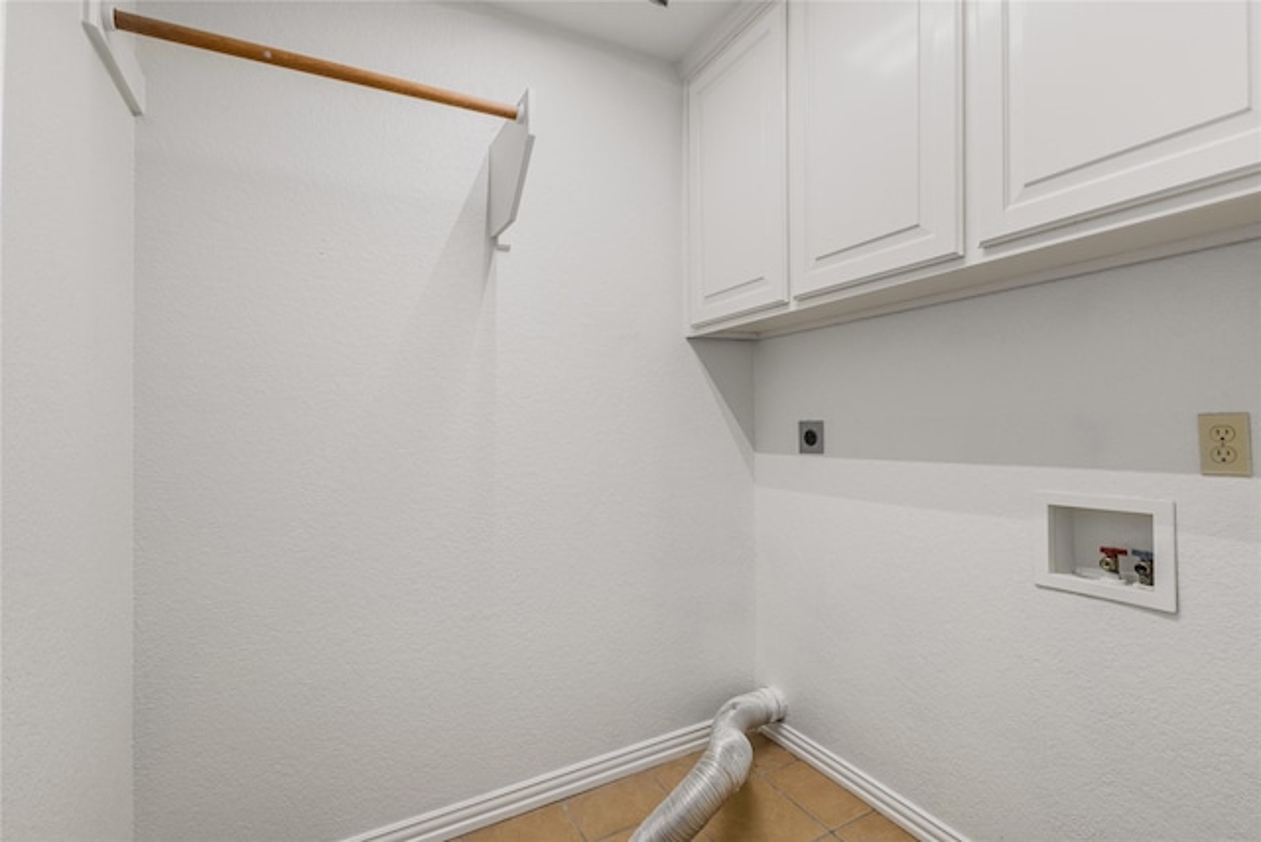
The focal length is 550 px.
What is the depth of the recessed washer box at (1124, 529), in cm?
109.8
